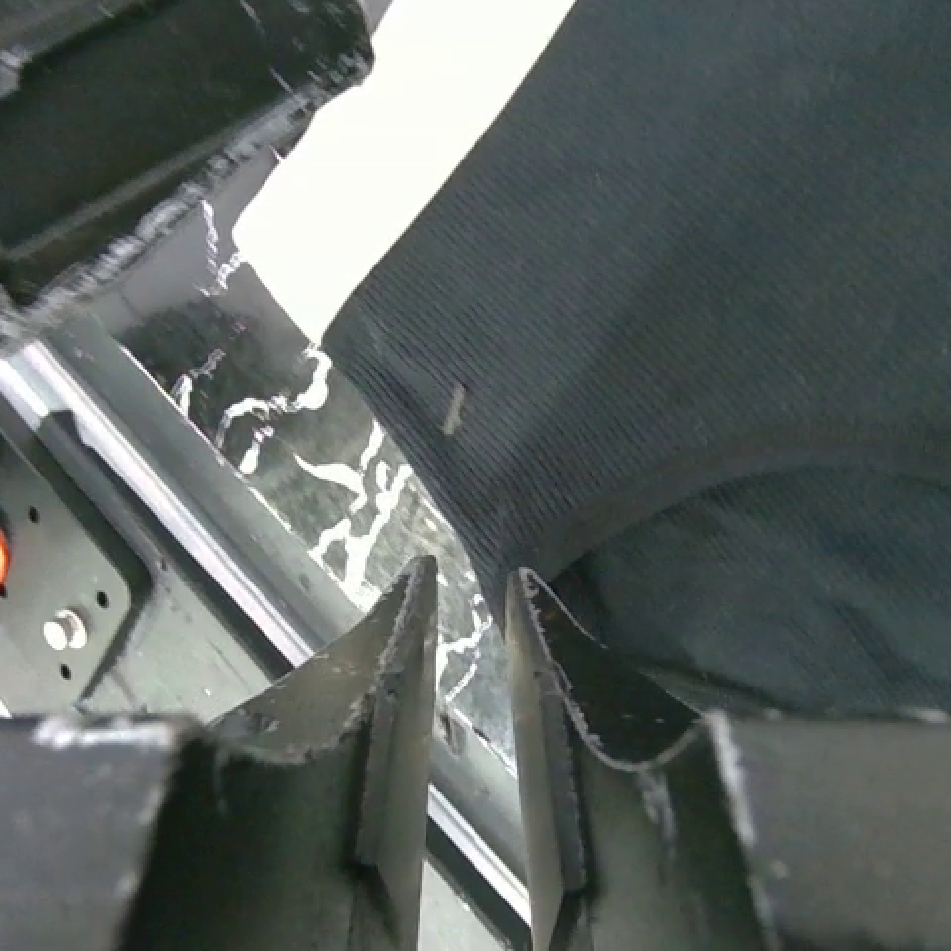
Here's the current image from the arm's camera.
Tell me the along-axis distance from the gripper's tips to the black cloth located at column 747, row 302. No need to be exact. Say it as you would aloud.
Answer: five centimetres
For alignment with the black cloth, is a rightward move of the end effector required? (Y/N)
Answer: Y
